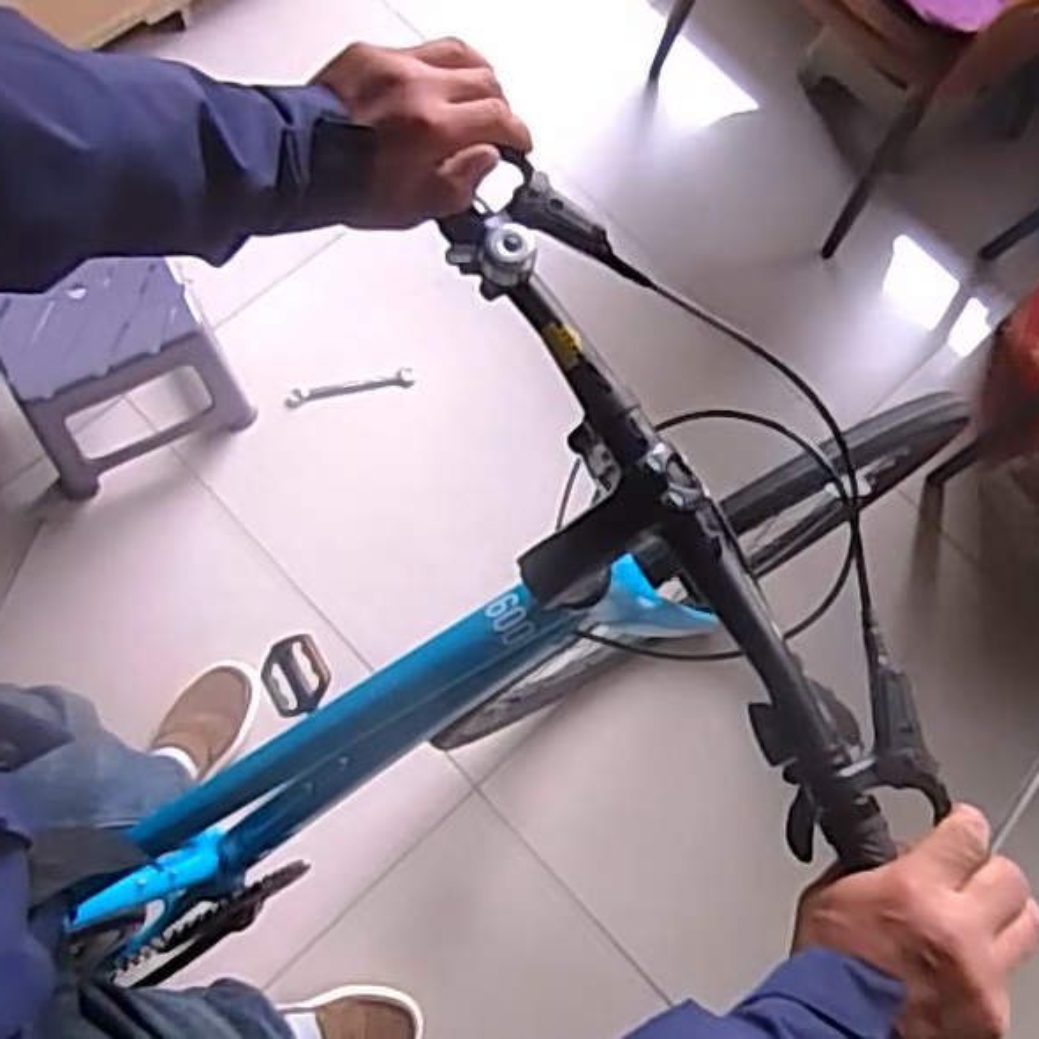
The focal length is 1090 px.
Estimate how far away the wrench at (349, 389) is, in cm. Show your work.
Opposite edges: (285, 399), (415, 376)
True size across the view ≈ 20.0 cm
Size in pixels = sqrt((415 - 285)^2 + (399 - 376)^2) = 132 px
Distance from the camera = focal length * true size / size in pixels = 1090 * 20.0 / 132 = 165.2 cm
